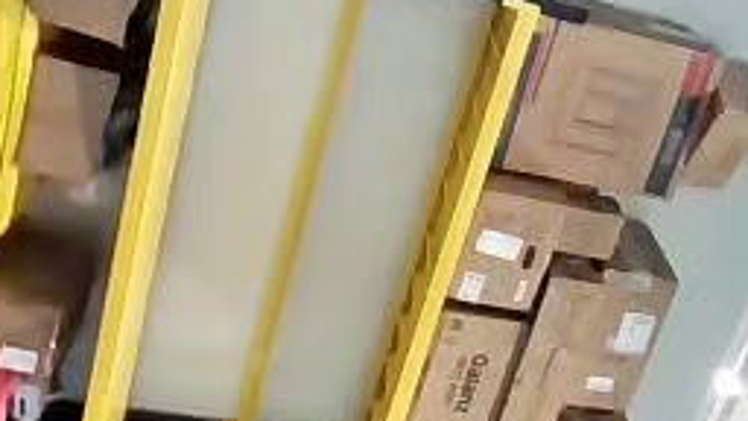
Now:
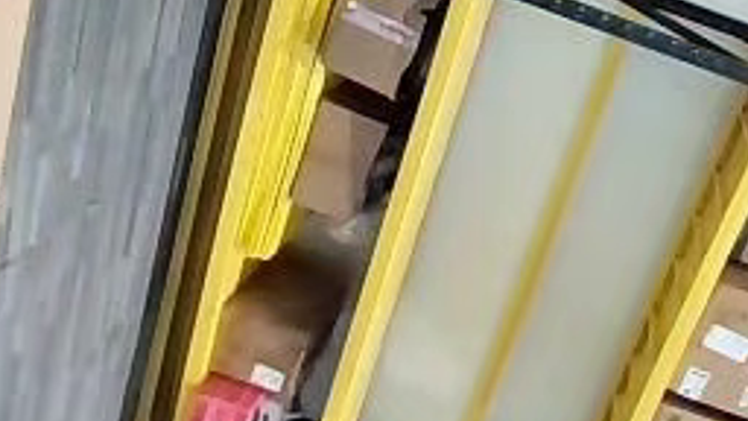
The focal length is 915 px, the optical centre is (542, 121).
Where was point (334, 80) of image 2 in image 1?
[50, 32]
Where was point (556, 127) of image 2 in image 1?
[305, 59]
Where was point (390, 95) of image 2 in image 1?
[118, 42]
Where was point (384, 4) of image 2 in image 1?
out of view
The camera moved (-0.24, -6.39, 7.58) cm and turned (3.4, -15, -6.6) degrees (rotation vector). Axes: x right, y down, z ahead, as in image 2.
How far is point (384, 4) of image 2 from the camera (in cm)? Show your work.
Match in image 1: out of view, so can't triangulate
Depth ≈ 191.1 cm
